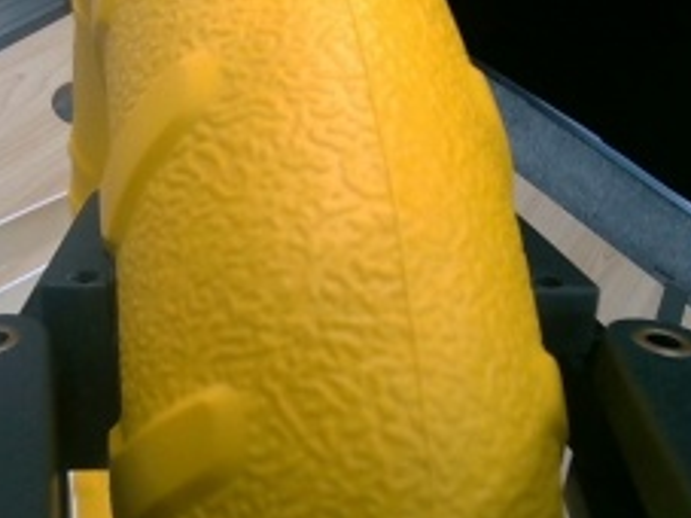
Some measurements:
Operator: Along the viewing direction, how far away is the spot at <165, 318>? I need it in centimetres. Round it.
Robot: Approx. 7 cm
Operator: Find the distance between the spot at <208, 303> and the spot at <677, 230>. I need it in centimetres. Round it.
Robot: Approx. 179 cm
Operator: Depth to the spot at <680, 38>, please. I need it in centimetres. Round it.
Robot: Approx. 129 cm
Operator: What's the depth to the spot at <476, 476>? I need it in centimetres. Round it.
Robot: Approx. 6 cm
